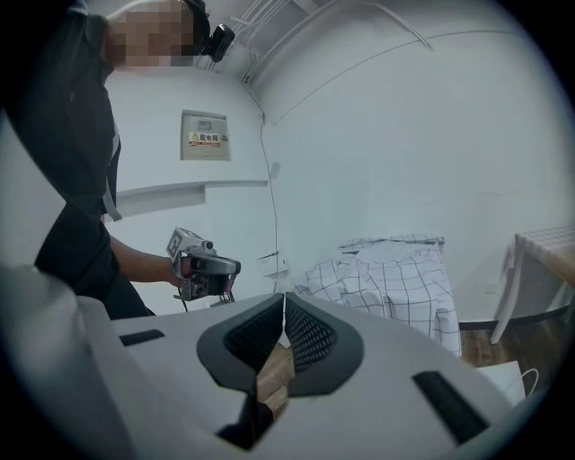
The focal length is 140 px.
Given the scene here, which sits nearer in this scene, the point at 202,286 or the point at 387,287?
the point at 202,286

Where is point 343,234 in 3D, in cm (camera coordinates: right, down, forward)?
(45.3, 5.0, 106.1)

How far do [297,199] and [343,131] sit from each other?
72.0 centimetres

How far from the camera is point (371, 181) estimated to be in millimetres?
838

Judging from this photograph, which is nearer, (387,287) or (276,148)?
(387,287)

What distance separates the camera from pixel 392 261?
54.4 cm

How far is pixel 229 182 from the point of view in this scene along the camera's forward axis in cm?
117.2

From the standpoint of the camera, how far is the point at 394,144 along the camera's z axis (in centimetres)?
66.4

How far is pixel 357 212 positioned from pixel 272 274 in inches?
40.51

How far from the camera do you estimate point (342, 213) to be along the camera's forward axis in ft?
3.396

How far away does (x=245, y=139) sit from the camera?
1.261 m

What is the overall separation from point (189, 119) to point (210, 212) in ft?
3.079

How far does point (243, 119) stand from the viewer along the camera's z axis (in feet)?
4.079

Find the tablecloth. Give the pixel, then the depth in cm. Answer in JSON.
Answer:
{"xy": [394, 278], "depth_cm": 41.9}

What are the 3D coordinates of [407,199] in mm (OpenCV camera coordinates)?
(761, -184, 694)

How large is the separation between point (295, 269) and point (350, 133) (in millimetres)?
1409

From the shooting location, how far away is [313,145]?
1.075 metres

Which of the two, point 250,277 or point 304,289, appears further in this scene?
point 250,277
